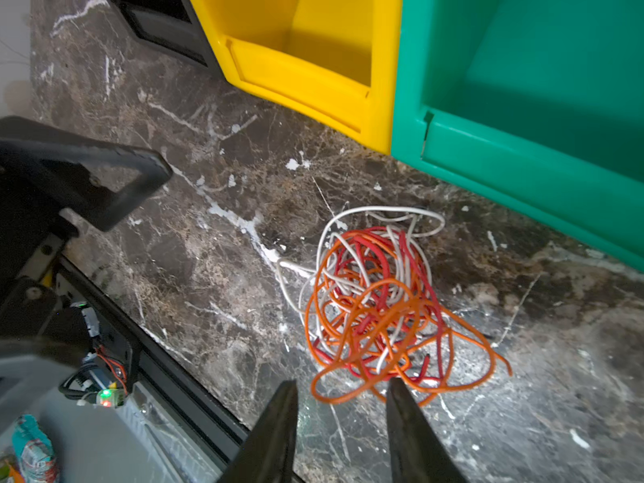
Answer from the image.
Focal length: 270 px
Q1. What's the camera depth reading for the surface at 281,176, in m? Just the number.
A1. 0.204

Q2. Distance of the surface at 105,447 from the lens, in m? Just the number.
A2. 0.395

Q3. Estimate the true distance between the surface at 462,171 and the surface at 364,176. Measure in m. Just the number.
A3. 0.070

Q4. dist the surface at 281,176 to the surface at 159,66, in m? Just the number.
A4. 0.178

